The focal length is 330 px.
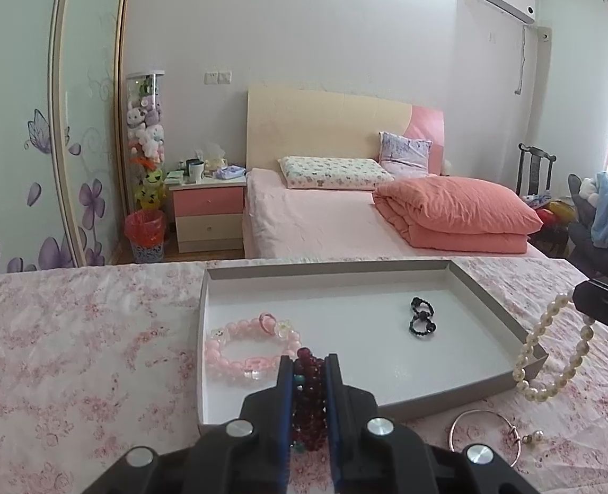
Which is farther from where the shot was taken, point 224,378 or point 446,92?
point 446,92

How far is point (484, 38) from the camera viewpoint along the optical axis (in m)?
2.086

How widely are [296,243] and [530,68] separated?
9.953ft

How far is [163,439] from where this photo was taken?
0.195 m

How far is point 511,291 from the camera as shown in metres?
0.427

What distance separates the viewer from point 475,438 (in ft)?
0.675

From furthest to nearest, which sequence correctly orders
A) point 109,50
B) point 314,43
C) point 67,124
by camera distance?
point 314,43
point 109,50
point 67,124

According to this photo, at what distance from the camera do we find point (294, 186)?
1.837 metres

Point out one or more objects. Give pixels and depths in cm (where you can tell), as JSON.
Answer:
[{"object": "dark red bead strand", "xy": [308, 401]}, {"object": "thin hoop", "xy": [482, 430]}, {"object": "pink bead bracelet", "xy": [249, 348]}, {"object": "grey tray", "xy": [459, 398], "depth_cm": 22.6}, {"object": "pink floral cloth", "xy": [44, 391], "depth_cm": 20.7}]

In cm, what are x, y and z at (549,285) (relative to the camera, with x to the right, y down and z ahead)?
(43.9, 5.4, 45.8)

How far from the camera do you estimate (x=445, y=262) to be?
0.425 metres

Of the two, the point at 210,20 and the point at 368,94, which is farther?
the point at 368,94

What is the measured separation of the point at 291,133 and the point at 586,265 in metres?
2.113

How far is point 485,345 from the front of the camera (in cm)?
31.1

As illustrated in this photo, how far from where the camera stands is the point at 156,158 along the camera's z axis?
6.184 ft

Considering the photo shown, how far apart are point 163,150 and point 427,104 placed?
77.58 inches

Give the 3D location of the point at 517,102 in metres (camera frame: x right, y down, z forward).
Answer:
(2.005, -1.459, 2.400)

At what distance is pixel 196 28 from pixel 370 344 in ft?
7.417
